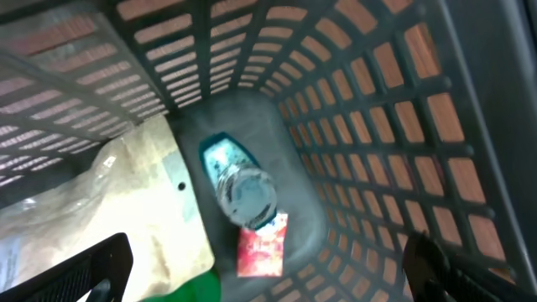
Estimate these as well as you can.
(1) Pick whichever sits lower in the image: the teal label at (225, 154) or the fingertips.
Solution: The fingertips.
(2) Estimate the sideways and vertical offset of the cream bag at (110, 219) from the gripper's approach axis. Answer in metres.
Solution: 0.133 m to the left, 0.080 m down.
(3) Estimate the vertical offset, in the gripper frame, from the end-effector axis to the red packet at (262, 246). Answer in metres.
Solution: 0.154 m down.
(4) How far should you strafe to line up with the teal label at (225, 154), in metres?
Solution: 0.029 m to the left.
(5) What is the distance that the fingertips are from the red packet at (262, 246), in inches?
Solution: Roughly 8.6 in.
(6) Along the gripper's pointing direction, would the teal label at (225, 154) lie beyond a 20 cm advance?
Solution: Nope.
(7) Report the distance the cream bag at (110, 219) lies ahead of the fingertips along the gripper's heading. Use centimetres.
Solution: Roughly 10.8 cm.
